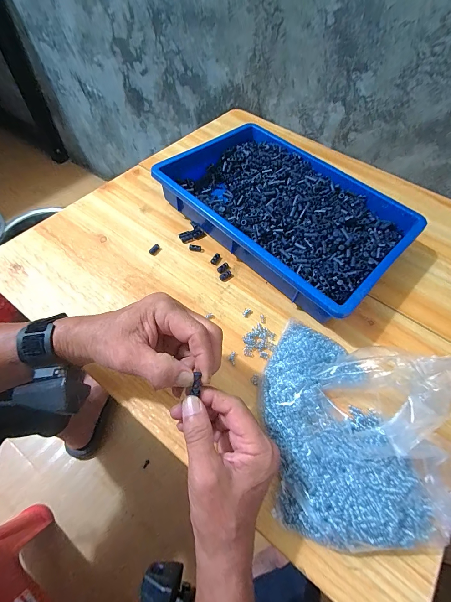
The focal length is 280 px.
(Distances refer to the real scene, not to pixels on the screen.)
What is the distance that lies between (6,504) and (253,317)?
0.781 meters

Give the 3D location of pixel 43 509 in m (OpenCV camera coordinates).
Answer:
(-0.438, 0.501, 0.676)

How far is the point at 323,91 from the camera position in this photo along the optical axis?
55.8 cm

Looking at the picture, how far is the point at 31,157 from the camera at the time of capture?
1.444m

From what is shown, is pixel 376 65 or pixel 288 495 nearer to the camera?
pixel 288 495

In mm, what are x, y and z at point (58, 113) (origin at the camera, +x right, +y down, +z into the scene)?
(-723, -810, 1213)

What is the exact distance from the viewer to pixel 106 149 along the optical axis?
116.8cm

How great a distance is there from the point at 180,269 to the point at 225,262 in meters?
0.069

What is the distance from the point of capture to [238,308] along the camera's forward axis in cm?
39.1

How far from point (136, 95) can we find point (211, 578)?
1.110 metres

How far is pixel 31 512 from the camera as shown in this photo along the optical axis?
2.136ft

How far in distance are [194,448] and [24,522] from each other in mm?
673

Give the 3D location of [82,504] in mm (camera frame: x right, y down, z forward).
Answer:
(-351, 497, 687)

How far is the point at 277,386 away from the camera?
1.014ft

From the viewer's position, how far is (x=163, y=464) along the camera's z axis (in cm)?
73.3

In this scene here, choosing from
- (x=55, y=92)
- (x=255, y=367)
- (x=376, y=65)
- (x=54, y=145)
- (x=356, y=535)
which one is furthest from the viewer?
(x=54, y=145)

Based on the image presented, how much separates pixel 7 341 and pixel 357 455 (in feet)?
1.187

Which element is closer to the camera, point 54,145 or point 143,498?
point 143,498

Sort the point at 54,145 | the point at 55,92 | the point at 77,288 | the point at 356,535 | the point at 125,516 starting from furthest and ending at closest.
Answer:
1. the point at 54,145
2. the point at 55,92
3. the point at 125,516
4. the point at 77,288
5. the point at 356,535

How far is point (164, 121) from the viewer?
87.8cm

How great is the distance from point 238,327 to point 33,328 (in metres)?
0.228

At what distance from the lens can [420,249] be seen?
0.469 m

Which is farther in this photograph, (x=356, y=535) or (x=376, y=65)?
(x=376, y=65)
